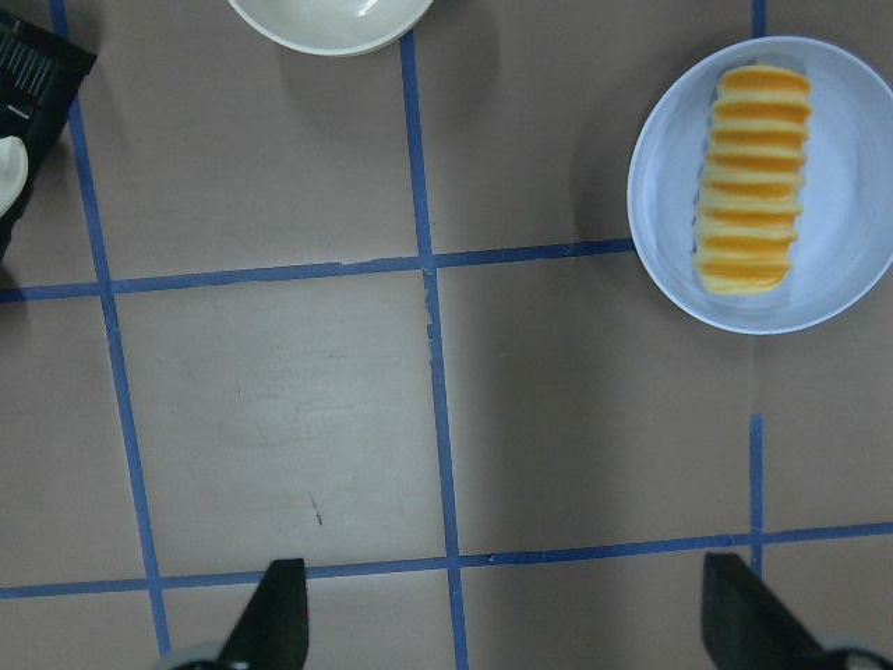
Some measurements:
How far does the TCP still need to travel forward to reach the level of the bread at pixel column 752, row 179? Use cm.
27.5cm
My fingers vs the bread at pixel column 752, row 179: how far apart, left to right? Use cm.
Right: 18.5cm
In this wrist-cam shot, should you move up or down to point straight at the bread at pixel column 752, row 179?
Up
